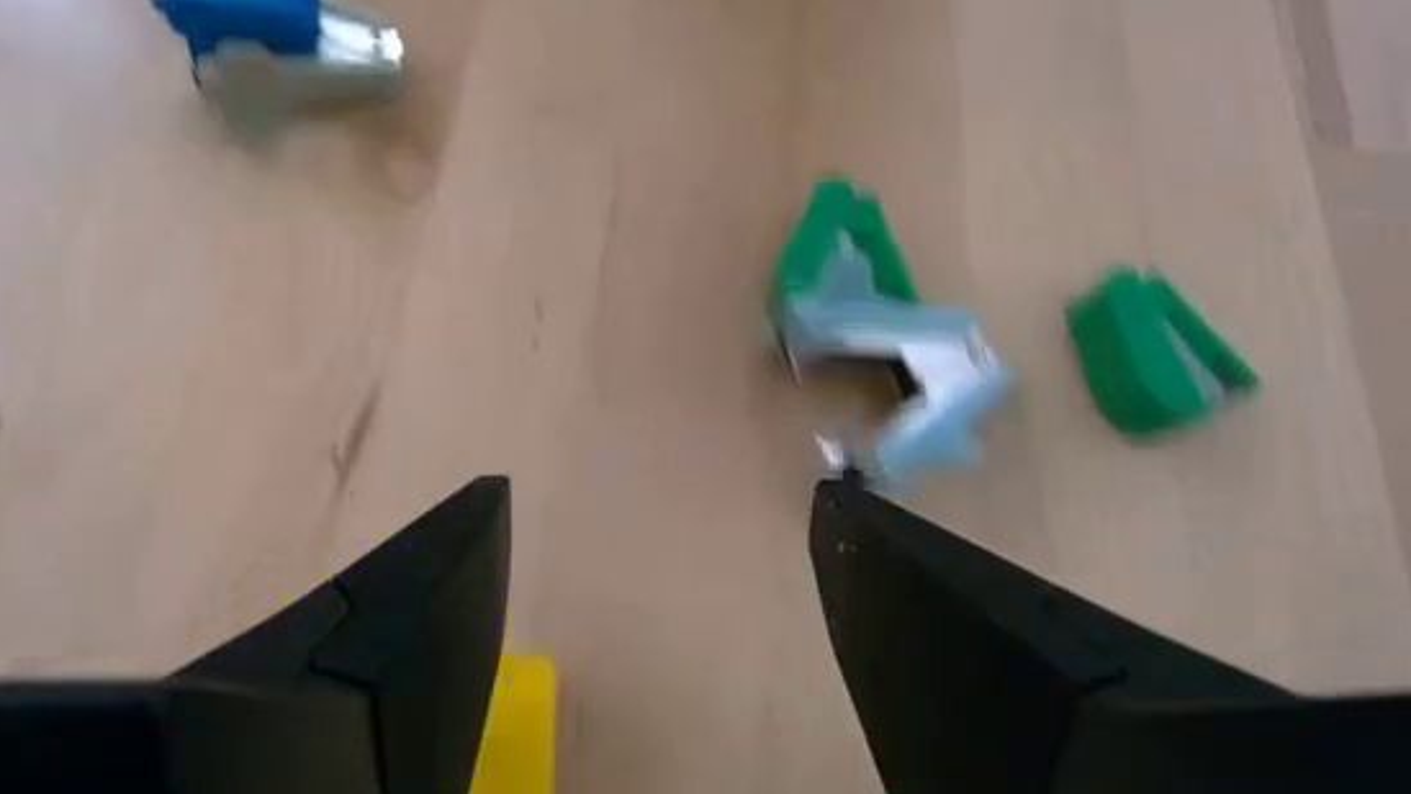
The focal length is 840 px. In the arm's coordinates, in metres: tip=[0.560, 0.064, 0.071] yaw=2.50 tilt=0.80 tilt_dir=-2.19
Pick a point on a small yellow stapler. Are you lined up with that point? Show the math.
Small yellow stapler: pixel (520, 743)
Spot straight below the gripper: (649, 615)
Offset right in the picture ≈ -0.025 m
Offset up in the picture ≈ -0.026 m
Picture right, in the arm's axes = (cos(yaw), sin(yaw)) = (cos(2.50), sin(2.50)) = (-0.801, 0.598)
Picture up, in the arm's axes = (-sin(yaw), cos(yaw)) = (-0.598, -0.801)
Move = offset right × picture right + offset up × picture up = -0.025 × (-0.801, 0.598) + (-0.026) × (-0.598, -0.801) = (0.036, 0.006) m
Target = tip + move = (0.560, 0.064) + (0.036, 0.006) = (0.596, 0.070) m
Distance to move = √(0.036² + 0.006²) = 0.036 m
Lined up (within 0.02 m)? 0.036 ≥ 0.02, so no
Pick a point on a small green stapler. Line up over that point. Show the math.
Small green stapler: pixel (1157, 345)
Spot straight below the gripper: (649, 615)
Offset right in the picture ≈ 0.115 m
Offset up in the picture ≈ 0.056 m
Picture right, in the arm's axes = (cos(yaw), sin(yaw)) = (cos(2.50), sin(2.50)) = (-0.801, 0.598)
Picture up, in the arm's axes = (-sin(yaw), cos(yaw)) = (-0.598, -0.801)
Move = offset right × picture right + offset up × picture up = 0.115 × (-0.801, 0.598) + 0.056 × (-0.598, -0.801) = (-0.126, 0.024) m
Target = tip + move = (0.560, 0.064) + (-0.126, 0.024) = (0.434, 0.088) m
Distance to move = √((-0.126)² + 0.024²) = 0.128 m
Lined up already (within 0.02 m)? 0.128 ≥ 0.02, so no
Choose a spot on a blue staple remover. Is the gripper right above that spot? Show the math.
Blue staple remover: pixel (263, 11)
Spot straight below the gripper: (649, 615)
Offset right in the picture ≈ -0.094 m
Offset up in the picture ≈ 0.138 m
Picture right, in the arm's axes = (cos(yaw), sin(yaw)) = (cos(2.50), sin(2.50)) = (-0.801, 0.598)
Picture up, in the arm's axes = (-sin(yaw), cos(yaw)) = (-0.598, -0.801)
Move = offset right × picture right + offset up × picture up = -0.094 × (-0.801, 0.598) + 0.138 × (-0.598, -0.801) = (-0.007, -0.167) m
Target = tip + move = (0.560, 0.064) + (-0.007, -0.167) = (0.553, -0.103) m
Distance to move = √((-0.007)² + (-0.167)²) = 0.167 m
Lined up (within 0.02 m)? 0.167 ≥ 0.02, so no
